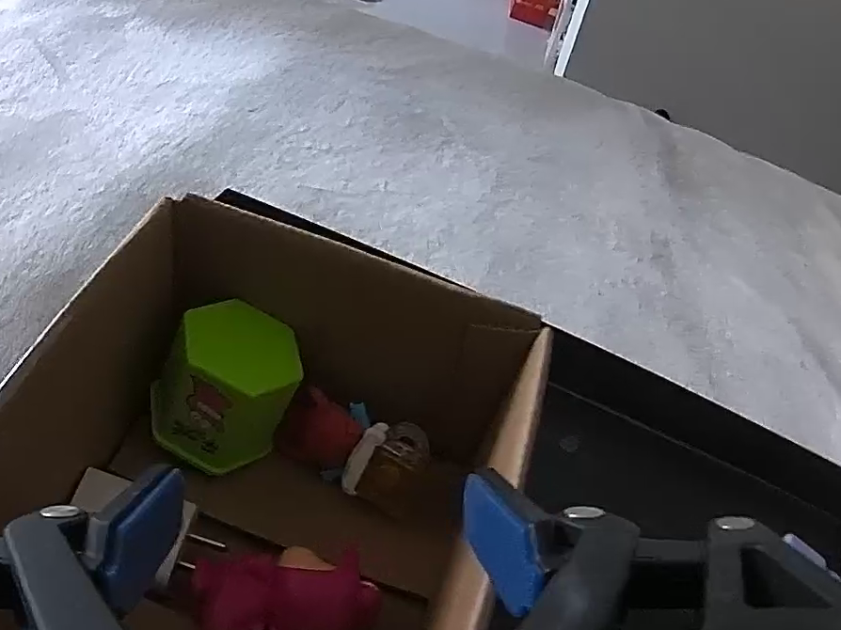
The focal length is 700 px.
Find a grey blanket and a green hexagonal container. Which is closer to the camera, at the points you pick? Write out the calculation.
Grey blanket: pixel (20, 115), depth ≈ 47.9 cm
Green hexagonal container: pixel (229, 387), depth ≈ 24.7 cm
Compare the depths: 24.7 < 47.9
Answer: green hexagonal container
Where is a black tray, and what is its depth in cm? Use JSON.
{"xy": [679, 444], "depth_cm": 33.2}
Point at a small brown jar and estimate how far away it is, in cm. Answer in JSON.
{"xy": [397, 459], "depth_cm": 26.5}
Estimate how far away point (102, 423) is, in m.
0.26
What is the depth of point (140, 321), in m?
0.26
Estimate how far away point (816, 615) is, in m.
0.06
